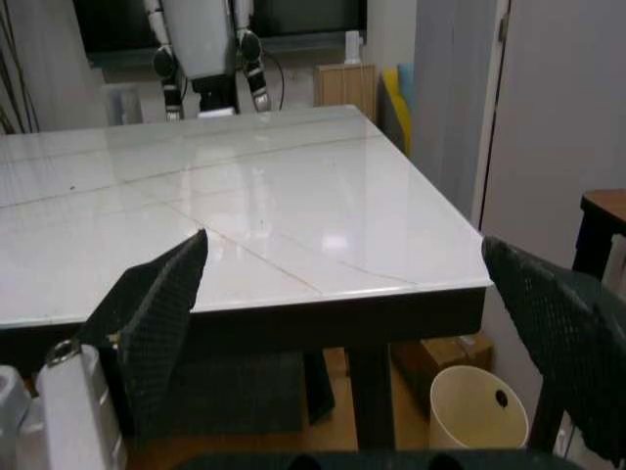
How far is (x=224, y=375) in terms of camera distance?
43.21 inches

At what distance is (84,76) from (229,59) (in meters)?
1.97

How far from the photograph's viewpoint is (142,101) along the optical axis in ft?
7.59

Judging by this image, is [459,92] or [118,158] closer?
[118,158]

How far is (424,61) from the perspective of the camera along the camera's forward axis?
58.26 inches

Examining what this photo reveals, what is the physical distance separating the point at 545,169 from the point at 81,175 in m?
0.99

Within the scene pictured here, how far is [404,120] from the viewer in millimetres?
1891

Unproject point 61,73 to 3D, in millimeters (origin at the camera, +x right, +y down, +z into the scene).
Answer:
(-1819, -883, 2273)

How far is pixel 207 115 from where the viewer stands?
98.5cm

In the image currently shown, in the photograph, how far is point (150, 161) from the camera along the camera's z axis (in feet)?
1.84

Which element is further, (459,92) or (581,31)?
(459,92)

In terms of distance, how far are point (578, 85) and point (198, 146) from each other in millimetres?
808

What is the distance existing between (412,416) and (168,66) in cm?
118.1

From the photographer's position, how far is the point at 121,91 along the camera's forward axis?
186.0cm

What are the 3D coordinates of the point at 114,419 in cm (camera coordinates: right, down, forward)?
(-4.3, 3.0, 6.9)

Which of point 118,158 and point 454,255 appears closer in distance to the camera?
point 454,255

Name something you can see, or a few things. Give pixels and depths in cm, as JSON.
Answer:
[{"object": "plain cream cylindrical bin", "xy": [479, 406], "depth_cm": 87.6}]

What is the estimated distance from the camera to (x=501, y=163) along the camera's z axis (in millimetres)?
921
